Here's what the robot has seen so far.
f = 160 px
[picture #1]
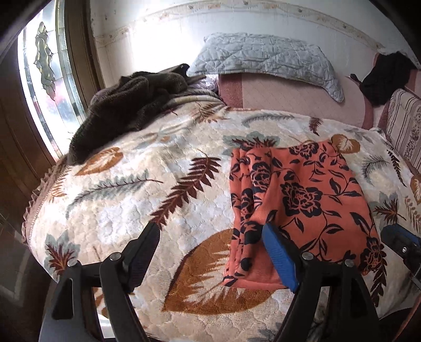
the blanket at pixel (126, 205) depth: 26.0 cm.
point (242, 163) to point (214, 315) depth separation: 13.2 cm.
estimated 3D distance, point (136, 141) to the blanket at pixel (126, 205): 23.2 cm.
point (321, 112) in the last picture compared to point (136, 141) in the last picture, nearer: Point (136, 141) in the last picture.
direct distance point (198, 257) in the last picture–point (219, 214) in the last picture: 7.7 cm.
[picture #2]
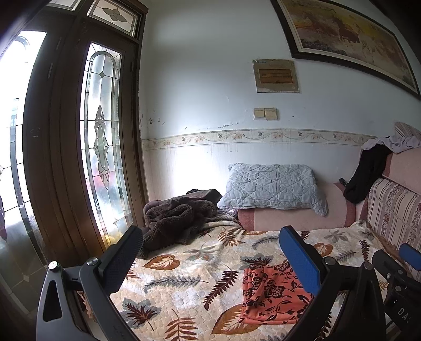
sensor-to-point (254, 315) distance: 31.3 cm.
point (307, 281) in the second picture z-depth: 6.6 cm.
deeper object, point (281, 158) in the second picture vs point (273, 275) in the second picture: Point (281, 158) in the second picture.
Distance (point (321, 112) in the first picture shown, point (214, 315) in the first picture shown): 76.2 cm.
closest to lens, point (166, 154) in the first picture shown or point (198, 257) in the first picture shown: Point (198, 257) in the first picture shown.
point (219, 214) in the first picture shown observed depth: 24.6 cm.
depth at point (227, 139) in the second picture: 117.6 cm.
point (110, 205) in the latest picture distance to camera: 102.4 cm.
